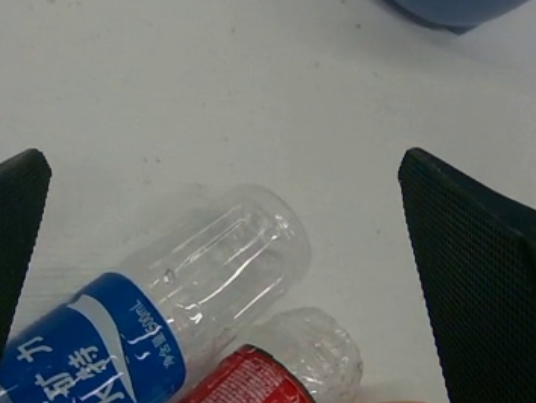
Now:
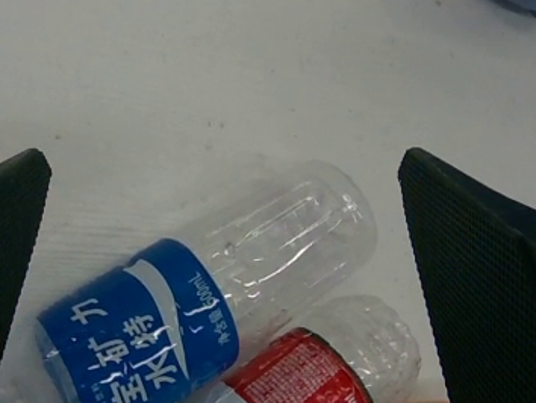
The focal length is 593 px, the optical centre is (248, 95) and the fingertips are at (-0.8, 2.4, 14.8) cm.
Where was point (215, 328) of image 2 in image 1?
[159, 352]
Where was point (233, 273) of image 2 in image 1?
[178, 300]
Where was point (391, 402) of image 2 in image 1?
out of view
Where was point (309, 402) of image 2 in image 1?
out of view
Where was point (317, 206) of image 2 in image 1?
[251, 227]
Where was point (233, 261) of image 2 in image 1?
[176, 288]
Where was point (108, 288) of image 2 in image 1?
[53, 325]
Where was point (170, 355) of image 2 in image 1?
[116, 383]
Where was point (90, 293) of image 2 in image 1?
[35, 332]
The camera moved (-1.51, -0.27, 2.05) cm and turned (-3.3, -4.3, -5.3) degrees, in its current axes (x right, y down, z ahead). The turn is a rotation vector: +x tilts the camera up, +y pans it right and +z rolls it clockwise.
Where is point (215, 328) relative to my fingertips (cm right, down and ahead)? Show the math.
Same point in image 1: (159, 352)
Lens distortion: small
Without the rotation = (159, 352) rotated by (3.3, 4.3, 5.3) degrees = (185, 303)
Parallax in x = 185 - 215 = -30 px
Pixels from centre = 185 - 248 = -63 px
Depth = (focal length * move right - pixels from centre * move ahead) / parallax = (593 * (-1.51) - (-63) * 2.05) / (-30) = (-895.43 - (-129.15)) / (-30) = -766.28 / (-30) = 25.5 cm
Right of the camera = (x - centre x) * depth / focal length = (215 - 248) * 25.5 / 593 = -1.4 cm
Down from the camera = (y - centre y) * depth / focal length = (328 - 95) * 25.5 / 593 = 10.0 cm
Offset = (right, down, depth) - fingertips = (-1.4, 10.0, 25.5) - (-0.8, 2.4, 14.8) = (-0.6, 7.6, 10.7) cm
Between the fingers? no
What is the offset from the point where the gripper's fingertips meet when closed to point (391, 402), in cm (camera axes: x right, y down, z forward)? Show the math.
Same point in image 1: out of view, so can't triangulate
Estimated depth ≈ 27.3 cm
Right of the camera ≈ 6.6 cm
Down from the camera ≈ 14.3 cm
Offset = (right, down, depth) - fingertips = (6.6, 14.3, 27.3) - (-0.8, 2.4, 14.8) = (7.4, 11.9, 12.5) cm
Between the fingers? no
